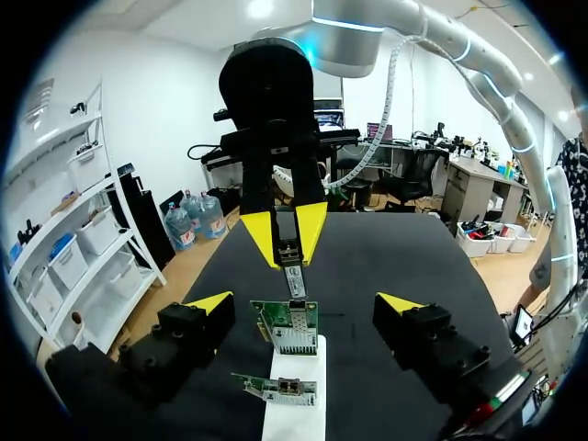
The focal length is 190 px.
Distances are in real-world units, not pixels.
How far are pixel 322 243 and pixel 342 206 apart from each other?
1706mm

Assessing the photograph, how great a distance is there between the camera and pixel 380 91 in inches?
83.81

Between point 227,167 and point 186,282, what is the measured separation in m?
2.231

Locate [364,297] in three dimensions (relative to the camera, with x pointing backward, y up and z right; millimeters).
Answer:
(-336, -137, 116)

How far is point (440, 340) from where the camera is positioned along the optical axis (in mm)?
53

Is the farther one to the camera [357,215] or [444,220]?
[444,220]

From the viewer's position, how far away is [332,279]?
0.383 metres

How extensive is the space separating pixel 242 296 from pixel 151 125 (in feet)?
7.321

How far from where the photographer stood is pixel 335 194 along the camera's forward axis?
82.52 inches

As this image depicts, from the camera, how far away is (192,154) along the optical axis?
2185 mm

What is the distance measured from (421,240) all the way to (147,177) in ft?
7.623

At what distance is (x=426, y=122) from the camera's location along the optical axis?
7.028ft

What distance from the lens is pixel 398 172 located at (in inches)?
94.65

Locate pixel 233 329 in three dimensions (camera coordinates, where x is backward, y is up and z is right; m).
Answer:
(-0.290, -0.185, -0.122)

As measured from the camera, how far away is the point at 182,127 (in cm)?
189.4

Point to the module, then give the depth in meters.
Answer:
(293,277), 0.137 meters

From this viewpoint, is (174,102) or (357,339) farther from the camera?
(174,102)

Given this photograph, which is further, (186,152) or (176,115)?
(186,152)
